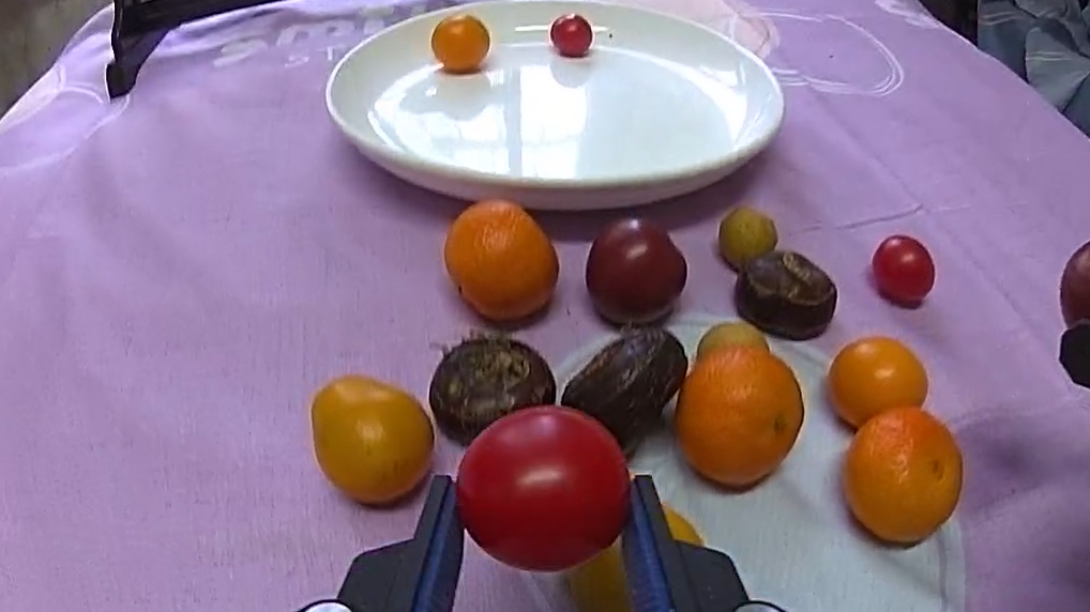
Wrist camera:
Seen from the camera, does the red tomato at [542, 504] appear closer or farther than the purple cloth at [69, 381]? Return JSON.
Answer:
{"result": "closer"}
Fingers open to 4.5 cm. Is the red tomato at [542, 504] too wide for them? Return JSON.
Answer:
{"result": false}
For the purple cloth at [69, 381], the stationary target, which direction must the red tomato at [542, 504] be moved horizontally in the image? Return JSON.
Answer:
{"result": "left"}
